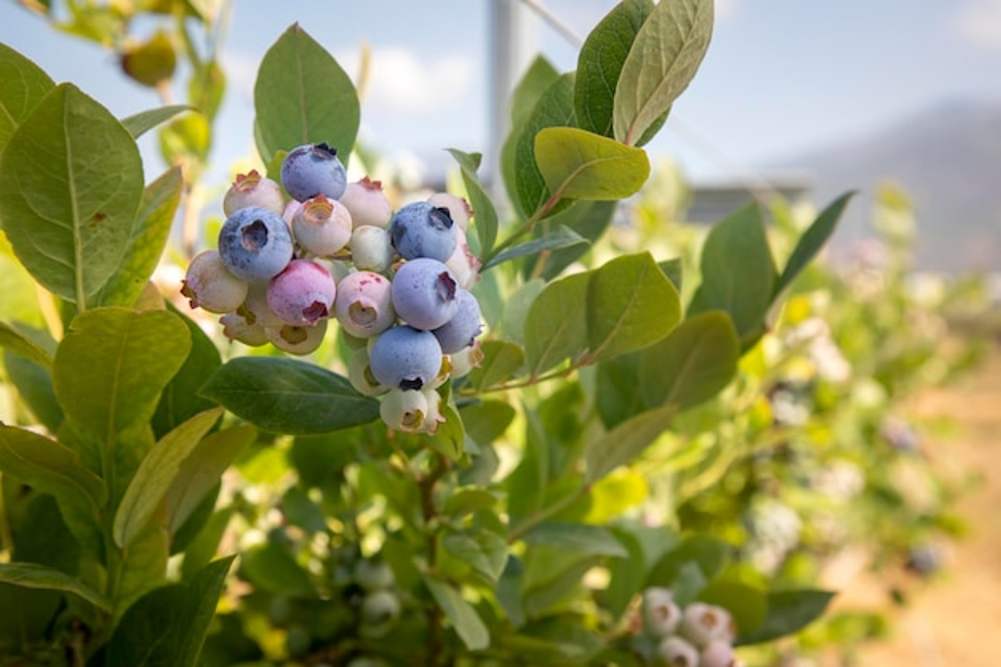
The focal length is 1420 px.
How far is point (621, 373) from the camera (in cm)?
48.7
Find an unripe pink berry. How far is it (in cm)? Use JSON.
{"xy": [301, 293], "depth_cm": 30.2}
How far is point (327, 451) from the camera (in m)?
0.48
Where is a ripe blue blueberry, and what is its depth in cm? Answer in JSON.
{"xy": [255, 243], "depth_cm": 30.0}
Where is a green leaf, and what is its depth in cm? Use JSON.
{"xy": [288, 395], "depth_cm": 36.4}
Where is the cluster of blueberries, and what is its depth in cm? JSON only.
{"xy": [347, 279], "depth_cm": 31.1}
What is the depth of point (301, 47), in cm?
39.2
